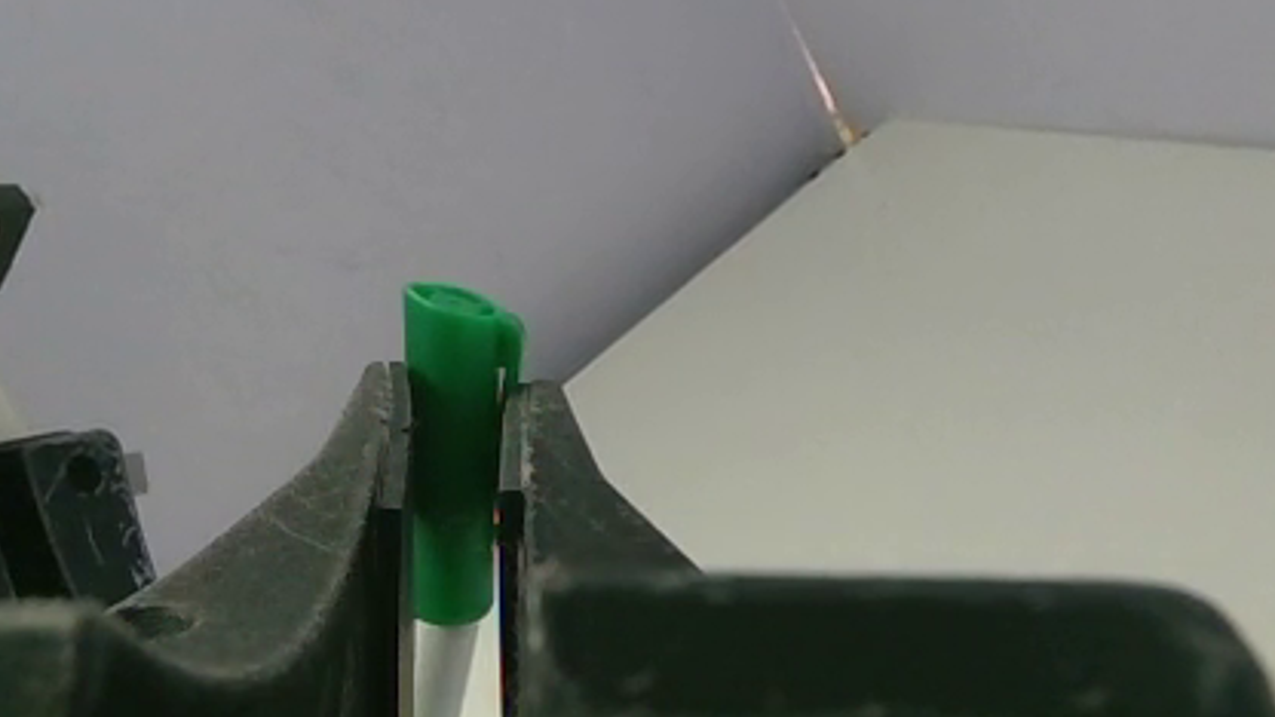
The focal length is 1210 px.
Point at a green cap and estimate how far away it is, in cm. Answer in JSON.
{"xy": [461, 341], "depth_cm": 14.2}
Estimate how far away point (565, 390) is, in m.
0.814
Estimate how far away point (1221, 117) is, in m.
0.673
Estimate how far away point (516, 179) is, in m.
0.847
